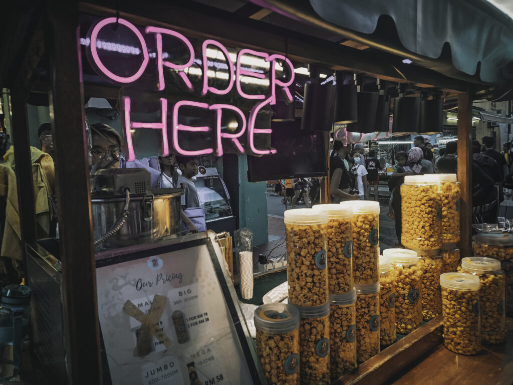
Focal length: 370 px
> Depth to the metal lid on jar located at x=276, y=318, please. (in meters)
Approx. 0.893 metres.
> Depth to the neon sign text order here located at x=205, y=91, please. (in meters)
Approx. 0.997 metres.
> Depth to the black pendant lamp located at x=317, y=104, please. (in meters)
Approx. 1.189 metres.
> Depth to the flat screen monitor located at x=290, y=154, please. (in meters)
Approx. 1.962 metres.
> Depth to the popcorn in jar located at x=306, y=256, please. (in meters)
Approx. 0.945 metres.
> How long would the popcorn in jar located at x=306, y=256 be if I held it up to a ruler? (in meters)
Approx. 0.246 metres.
